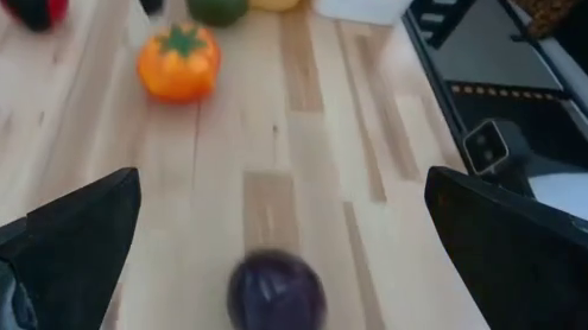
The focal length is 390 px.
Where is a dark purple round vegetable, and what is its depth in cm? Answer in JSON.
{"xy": [274, 302], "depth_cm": 22.9}
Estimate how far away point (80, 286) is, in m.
0.077
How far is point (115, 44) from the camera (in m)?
0.412
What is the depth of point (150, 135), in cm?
34.8
